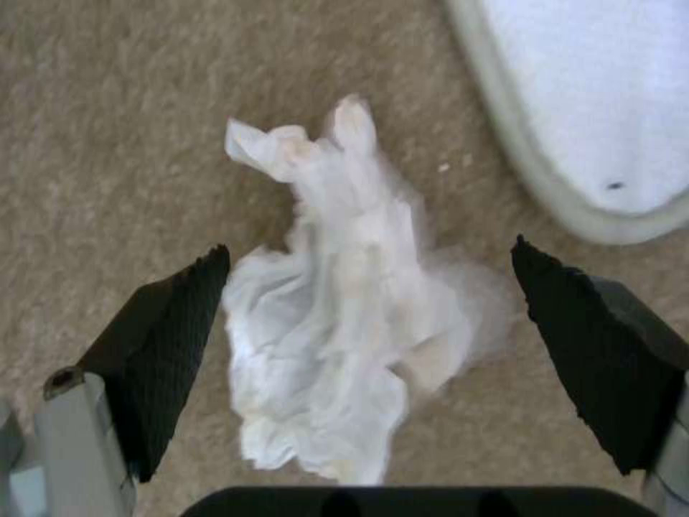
From the camera's viewpoint, is the spot at pixel <409, 233> closer in than the spot at pixel <584, 389>? Write 1 for yes and 0 for no.
0
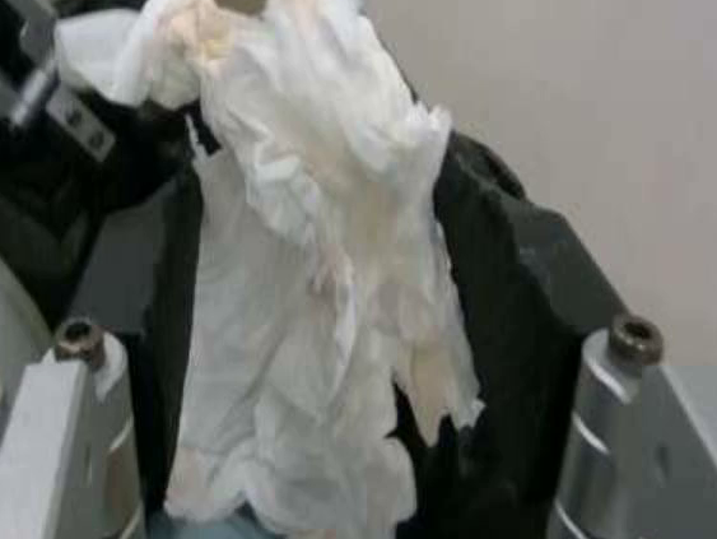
From the camera's viewpoint, is the spot at pixel <571, 175> closer in than the spot at pixel <685, 60>? Write 1 for yes and 0 for no.
0
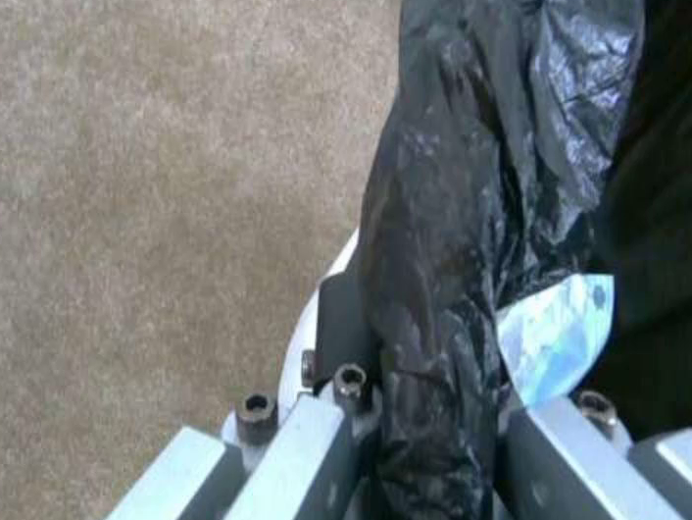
From the camera's viewpoint, is the spot at pixel <288, 514> closer in than the spot at pixel <235, 338>? Write 1 for yes and 0 for no.
1
